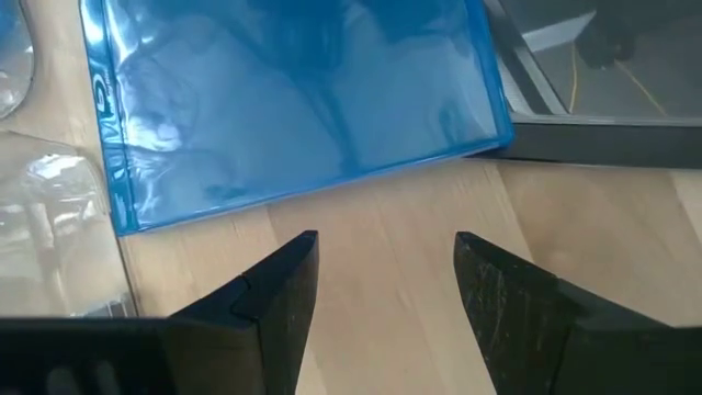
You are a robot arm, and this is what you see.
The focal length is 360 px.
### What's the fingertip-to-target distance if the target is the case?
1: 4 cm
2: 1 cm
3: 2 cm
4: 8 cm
4

